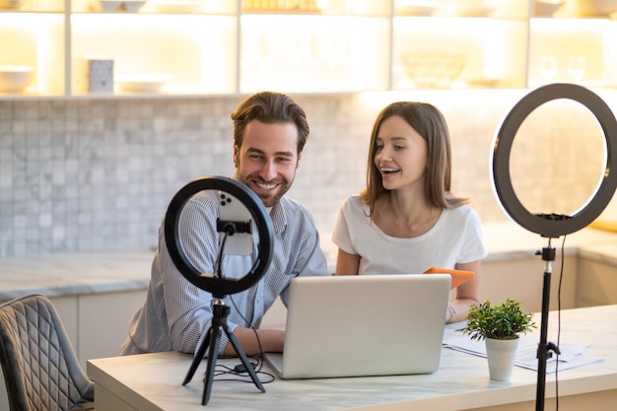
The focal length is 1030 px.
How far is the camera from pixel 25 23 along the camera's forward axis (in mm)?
3996

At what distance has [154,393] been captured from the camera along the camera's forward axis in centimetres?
222

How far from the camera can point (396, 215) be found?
3.21m

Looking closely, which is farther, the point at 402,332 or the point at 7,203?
the point at 7,203

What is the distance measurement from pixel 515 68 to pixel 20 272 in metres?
2.40

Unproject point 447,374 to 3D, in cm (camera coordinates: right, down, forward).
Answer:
(33, 40, 243)

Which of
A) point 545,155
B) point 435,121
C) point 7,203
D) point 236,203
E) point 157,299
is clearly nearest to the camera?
point 236,203

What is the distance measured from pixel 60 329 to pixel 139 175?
1.46 metres

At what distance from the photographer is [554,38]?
5055 mm

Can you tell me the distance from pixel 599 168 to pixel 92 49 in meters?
2.39

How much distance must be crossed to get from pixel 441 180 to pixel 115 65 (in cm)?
167

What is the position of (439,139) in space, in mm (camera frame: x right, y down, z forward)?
(399, -202, 3162)

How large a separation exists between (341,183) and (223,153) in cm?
60

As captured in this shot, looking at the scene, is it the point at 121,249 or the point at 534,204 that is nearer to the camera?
the point at 534,204

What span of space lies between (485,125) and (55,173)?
2090 mm

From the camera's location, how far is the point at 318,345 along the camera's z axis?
7.55 feet

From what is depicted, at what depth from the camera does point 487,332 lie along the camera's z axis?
2.38 metres

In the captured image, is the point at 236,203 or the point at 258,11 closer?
the point at 236,203

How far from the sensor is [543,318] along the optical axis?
7.17 feet

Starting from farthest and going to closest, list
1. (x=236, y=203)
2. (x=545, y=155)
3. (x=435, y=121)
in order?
(x=545, y=155) → (x=435, y=121) → (x=236, y=203)

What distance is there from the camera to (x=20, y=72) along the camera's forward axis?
3.80 m

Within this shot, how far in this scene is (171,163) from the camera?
174 inches

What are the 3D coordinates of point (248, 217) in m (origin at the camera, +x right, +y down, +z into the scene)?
(-0.12, 0.02, 2.14)
